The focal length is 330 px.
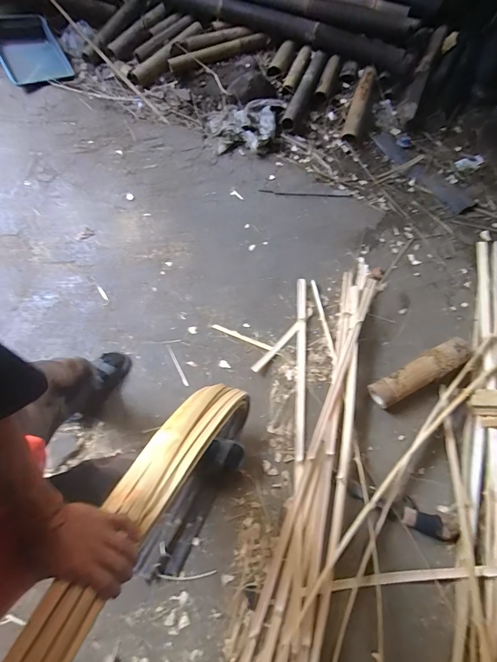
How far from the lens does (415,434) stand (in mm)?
977

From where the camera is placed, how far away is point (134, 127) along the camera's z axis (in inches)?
56.64

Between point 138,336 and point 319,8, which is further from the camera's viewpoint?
point 319,8

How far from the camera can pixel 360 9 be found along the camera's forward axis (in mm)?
1418

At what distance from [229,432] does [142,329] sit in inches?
18.38

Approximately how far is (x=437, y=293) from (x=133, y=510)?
3.670 ft

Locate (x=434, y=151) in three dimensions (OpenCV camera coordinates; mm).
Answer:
(782, -752, 1353)

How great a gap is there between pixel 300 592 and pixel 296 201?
4.126 ft

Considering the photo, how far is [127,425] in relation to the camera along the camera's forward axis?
1.04 meters

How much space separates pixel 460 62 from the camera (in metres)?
1.46

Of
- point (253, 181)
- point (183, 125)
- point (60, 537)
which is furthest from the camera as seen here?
point (183, 125)

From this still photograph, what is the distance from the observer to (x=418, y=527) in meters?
0.89

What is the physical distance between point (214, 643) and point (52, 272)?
4.020 ft

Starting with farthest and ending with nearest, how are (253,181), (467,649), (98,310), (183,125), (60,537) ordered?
(183,125) > (253,181) > (98,310) > (467,649) > (60,537)

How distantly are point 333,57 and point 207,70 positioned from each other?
55.7 cm

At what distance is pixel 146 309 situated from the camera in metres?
1.15

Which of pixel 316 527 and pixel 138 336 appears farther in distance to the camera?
pixel 138 336

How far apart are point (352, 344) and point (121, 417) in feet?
2.46

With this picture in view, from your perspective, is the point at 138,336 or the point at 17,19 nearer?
the point at 138,336

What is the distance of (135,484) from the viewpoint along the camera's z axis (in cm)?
49.0

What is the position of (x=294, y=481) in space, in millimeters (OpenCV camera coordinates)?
(132, 437, 960)

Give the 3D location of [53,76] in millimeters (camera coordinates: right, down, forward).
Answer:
(-923, -1210, 1560)

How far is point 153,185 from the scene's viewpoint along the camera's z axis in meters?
1.32
